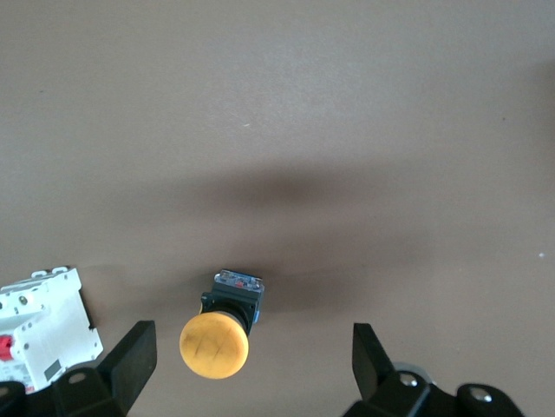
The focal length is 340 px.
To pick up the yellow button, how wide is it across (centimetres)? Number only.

3.8

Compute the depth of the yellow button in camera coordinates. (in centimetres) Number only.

18.1

